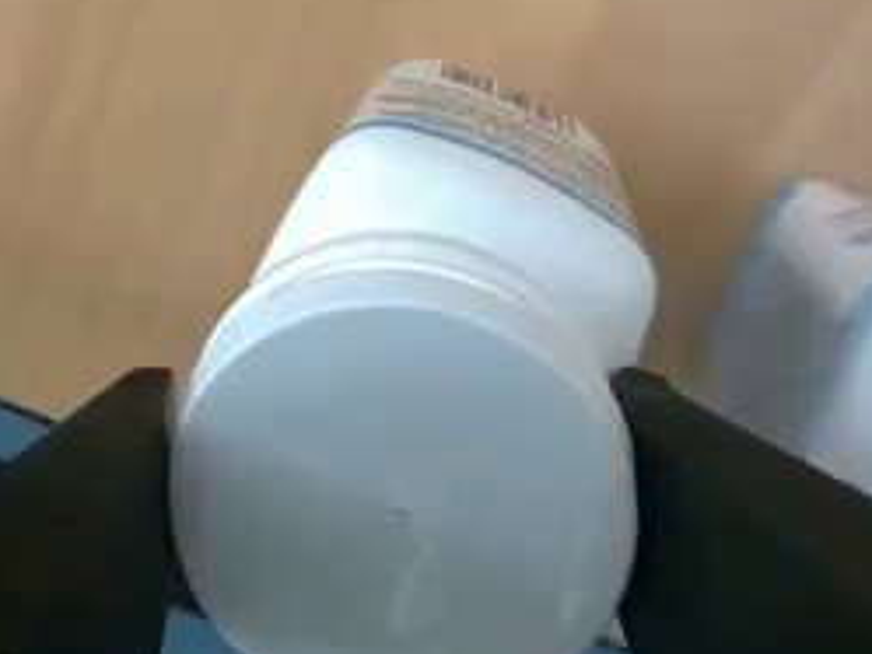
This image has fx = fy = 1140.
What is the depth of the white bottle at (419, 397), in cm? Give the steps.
Physical size ≈ 3.5 cm
Opposite edges: (232, 307), (632, 500)
Size in the image = √((632 - 232)² + (500 - 307)²) = 444 px
Depth = focal length × physical size / size in the image = 1140 × 3.5 / 444 = 9.0 cm
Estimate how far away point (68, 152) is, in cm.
18.6
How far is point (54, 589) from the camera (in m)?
0.07
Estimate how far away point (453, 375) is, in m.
0.09
